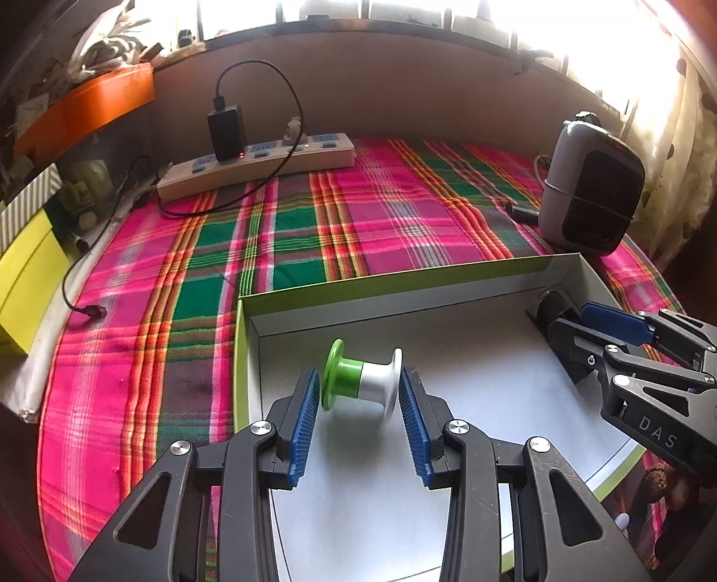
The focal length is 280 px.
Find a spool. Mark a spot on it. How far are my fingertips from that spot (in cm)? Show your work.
Where the fingertips would meet: pixel (357, 376), depth ≈ 13.1 cm
Spool: pixel (354, 378), depth ≈ 10.7 cm
Forward = object depth - fingertip depth = 10.7 - 13.1 = -2.4 cm
Right of the fingertips ≈ -0.1 cm
Down from the fingertips ≈ -0.5 cm
Distance = √(forward² + right² + down²) = √((-2.4)² + (-0.1)² + (-0.5)²) = 2.5 cm
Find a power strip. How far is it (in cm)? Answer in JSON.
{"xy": [330, 150], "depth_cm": 28.9}
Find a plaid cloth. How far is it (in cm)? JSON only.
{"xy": [143, 378], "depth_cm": 13.2}
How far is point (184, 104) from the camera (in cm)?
30.3
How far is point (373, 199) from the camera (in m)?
0.256
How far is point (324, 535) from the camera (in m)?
0.089
